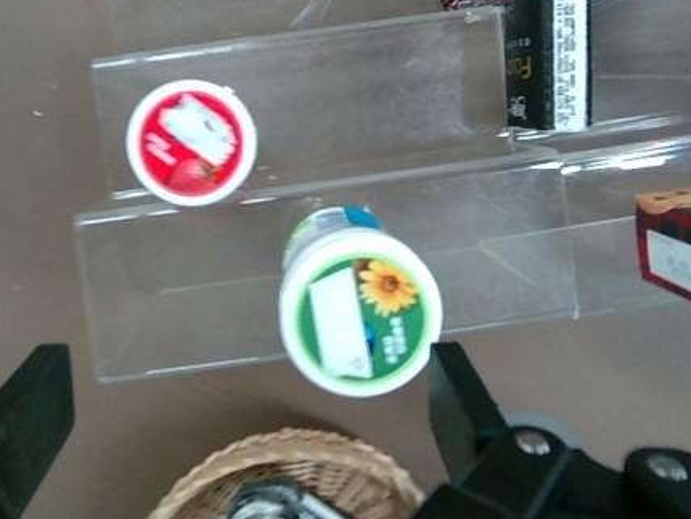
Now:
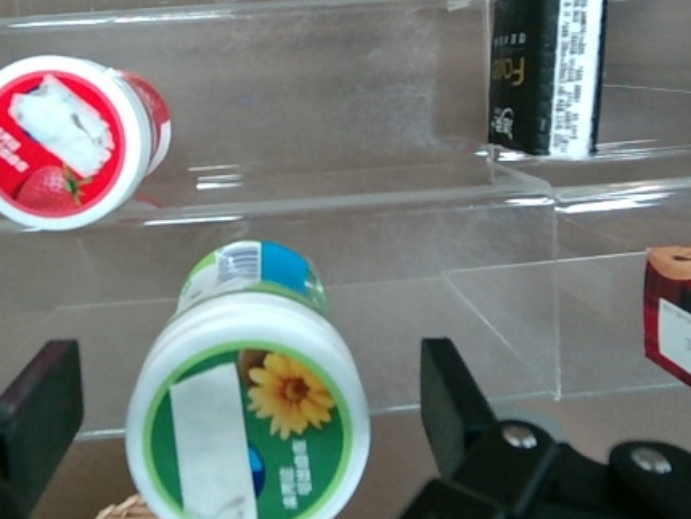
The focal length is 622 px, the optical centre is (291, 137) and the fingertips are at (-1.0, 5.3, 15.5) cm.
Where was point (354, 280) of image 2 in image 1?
[413, 233]
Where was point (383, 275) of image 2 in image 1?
[434, 228]
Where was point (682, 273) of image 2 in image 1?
[660, 208]
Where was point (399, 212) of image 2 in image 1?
[443, 180]
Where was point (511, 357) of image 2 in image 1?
[537, 289]
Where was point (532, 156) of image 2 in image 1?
[542, 131]
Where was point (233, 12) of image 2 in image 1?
[299, 37]
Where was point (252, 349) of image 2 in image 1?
[361, 258]
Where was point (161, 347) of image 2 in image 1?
[300, 263]
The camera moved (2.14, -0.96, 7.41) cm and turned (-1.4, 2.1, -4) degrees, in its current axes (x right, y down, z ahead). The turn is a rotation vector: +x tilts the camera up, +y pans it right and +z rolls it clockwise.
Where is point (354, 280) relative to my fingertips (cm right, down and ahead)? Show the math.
Match in image 1: (413, 233)
Lens distortion: small
Without the rotation = (413, 233) rotated by (1.4, -2.1, 4) degrees = (383, 224)
Parallax in y = 224 - 280 = -56 px
Pixels from centre = 224 - 137 = 87 px
Depth = (focal length · move down - pixels from centre · move ahead) / parallax = (622 · (-0.96) - 87 · 7.41) / (-56) = (-597.12 - 644.67) / (-56) = -1241.79 / (-56) = 22.2 cm
Right of the camera = (x - centre x) · depth / focal length = (354 - 291) · 22.2 / 622 = 2.2 cm
Down from the camera = (y - centre y) · depth / focal length = (280 - 137) · 22.2 / 622 = 5.1 cm
From the fingertips = (right, down, depth) - fingertips = (2.2, 5.1, 22.2) - (-1.0, 5.3, 15.5) = (3.2, -0.2, 6.7) cm
Between the fingers? no
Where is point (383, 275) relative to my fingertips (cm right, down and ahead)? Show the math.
Match in image 1: (434, 228)
Lens distortion: small
Without the rotation = (434, 228) rotated by (1.4, -2.1, 4) degrees = (404, 221)
Parallax in y = 221 - 275 = -54 px
Pixels from centre = 221 - 137 = 84 px
Depth = (focal length · move down - pixels from centre · move ahead) / parallax = (622 · (-0.96) - 84 · 7.41) / (-54) = (-597.12 - 622.44) / (-54) = -1219.56 / (-54) = 22.6 cm
Right of the camera = (x - centre x) · depth / focal length = (383 - 291) · 22.6 / 622 = 3.3 cm
Down from the camera = (y - centre y) · depth / focal length = (275 - 137) · 22.6 / 622 = 5.0 cm
From the fingertips = (right, down, depth) - fingertips = (3.3, 5.0, 22.6) - (-1.0, 5.3, 15.5) = (4.3, -0.3, 7.1) cm
Between the fingers? no
